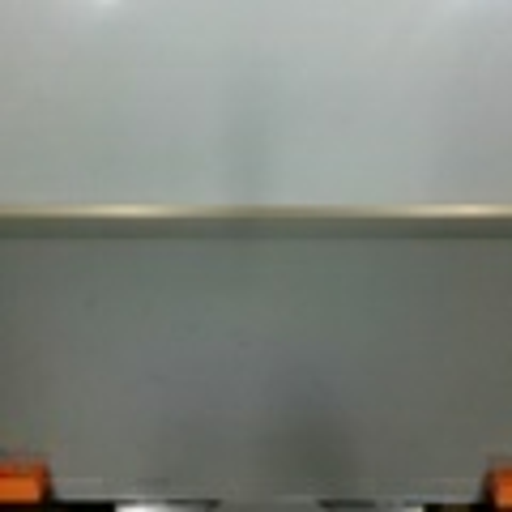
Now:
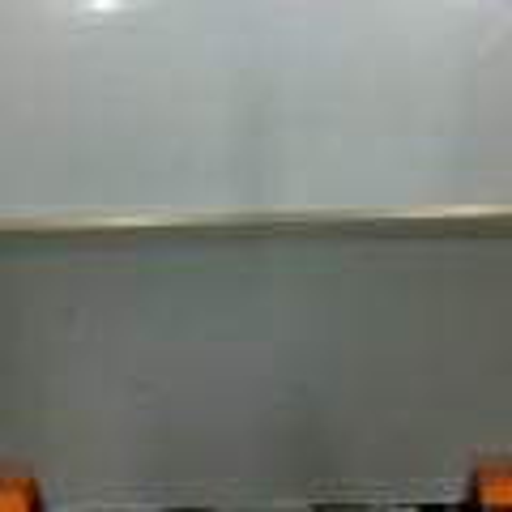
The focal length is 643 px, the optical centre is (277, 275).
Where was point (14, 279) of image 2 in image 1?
[37, 266]
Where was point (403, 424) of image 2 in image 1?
[420, 423]
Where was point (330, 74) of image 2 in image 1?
[368, 68]
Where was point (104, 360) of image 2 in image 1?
[123, 350]
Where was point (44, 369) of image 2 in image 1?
[63, 357]
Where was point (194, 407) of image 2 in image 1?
[211, 400]
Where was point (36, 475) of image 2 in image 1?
[49, 464]
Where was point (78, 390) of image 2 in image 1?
[96, 379]
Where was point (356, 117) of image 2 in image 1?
[391, 113]
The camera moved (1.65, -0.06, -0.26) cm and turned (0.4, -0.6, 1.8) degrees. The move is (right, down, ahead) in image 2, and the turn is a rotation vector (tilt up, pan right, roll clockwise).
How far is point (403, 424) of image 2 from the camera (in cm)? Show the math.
Same point in image 1: (420, 423)
Lens distortion: small
With the camera's turn undone = (420, 423) rotated by (-0.4, 0.6, -1.8) degrees = (432, 423)
Parallax in x = 432 − 403 = 29 px
Pixels from centre = 432 − 277 = 155 px
Depth = (focal length × move right − pixels from centre × move ahead) ÷ parallax = (643 × 1.65 − 155 × (-0.26)) ÷ 29 = (1060.95 − (-40.3)) ÷ 29 = 1101.25 ÷ 29 = 38.0 cm
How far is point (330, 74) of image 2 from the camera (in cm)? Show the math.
Same point in image 1: (368, 68)
Lens distortion: small
With the camera's turn undone = (368, 68) rotated by (-0.4, 0.6, -1.8) degrees = (368, 70)
Parallax in x = 368 − 330 = 38 px
Pixels from centre = 368 − 277 = 91 px
Depth = (focal length × move right − pixels from centre × move ahead) ÷ parallax = (643 × 1.65 − 91 × (-0.26)) ÷ 38 = (1060.95 − (-23.66)) ÷ 38 = 1084.61 ÷ 38 = 28.5 cm
